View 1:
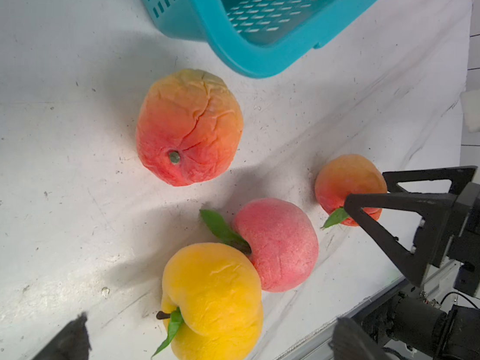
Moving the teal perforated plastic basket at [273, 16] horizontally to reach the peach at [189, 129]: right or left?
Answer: left
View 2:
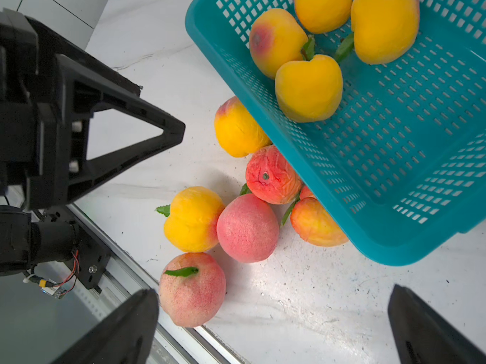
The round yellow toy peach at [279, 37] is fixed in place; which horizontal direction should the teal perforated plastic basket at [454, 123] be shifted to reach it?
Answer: left
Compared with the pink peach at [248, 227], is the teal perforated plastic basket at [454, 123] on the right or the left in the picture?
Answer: right
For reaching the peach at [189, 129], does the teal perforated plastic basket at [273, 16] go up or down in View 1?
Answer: down
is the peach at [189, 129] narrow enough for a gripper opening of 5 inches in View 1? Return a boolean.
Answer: true
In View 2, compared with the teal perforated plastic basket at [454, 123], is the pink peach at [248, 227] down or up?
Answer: down
